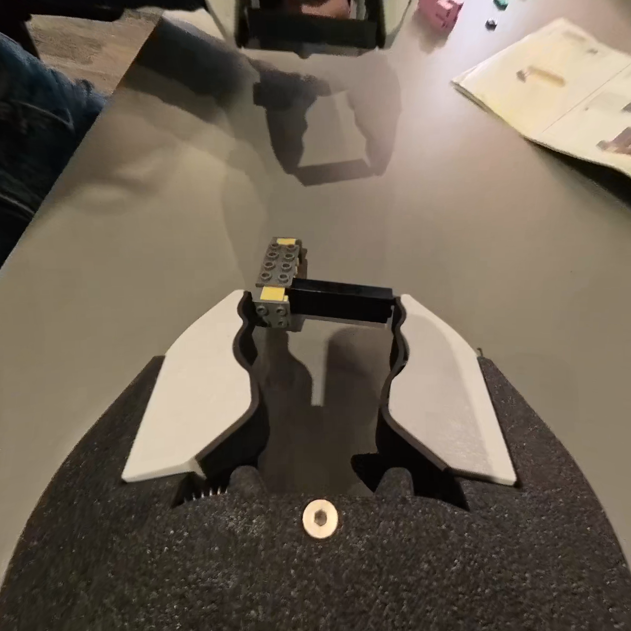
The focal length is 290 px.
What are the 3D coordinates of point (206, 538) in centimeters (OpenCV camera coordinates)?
(-1.7, 3.6, 4.7)

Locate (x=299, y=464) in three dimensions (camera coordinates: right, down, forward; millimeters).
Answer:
(-7, 69, 135)

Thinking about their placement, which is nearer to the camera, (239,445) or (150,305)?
(239,445)

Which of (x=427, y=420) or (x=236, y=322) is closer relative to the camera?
(x=427, y=420)

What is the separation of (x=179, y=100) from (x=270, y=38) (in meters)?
0.15

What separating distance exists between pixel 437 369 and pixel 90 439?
0.09m

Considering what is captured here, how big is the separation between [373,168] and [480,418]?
0.18m

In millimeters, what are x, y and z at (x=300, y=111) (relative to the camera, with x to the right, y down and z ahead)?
(-11, -151, 219)

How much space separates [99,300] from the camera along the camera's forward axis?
157mm

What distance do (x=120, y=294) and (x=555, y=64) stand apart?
15.77 inches

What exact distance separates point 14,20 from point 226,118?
1.277 ft

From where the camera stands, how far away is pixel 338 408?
0.474 feet

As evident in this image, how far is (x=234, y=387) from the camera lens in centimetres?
7.9

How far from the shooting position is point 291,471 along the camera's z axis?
0.438 feet

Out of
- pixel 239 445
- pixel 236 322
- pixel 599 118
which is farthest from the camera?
pixel 599 118

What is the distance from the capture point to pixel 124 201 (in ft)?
0.59

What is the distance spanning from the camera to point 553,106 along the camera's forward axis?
23.9cm

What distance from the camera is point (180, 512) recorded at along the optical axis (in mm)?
51

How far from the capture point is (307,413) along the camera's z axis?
0.14 meters

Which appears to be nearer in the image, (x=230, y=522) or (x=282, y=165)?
(x=230, y=522)

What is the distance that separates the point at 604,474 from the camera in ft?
0.46

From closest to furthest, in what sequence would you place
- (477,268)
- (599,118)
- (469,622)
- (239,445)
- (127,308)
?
1. (469,622)
2. (239,445)
3. (127,308)
4. (477,268)
5. (599,118)

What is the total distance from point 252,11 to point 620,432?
9.75 inches
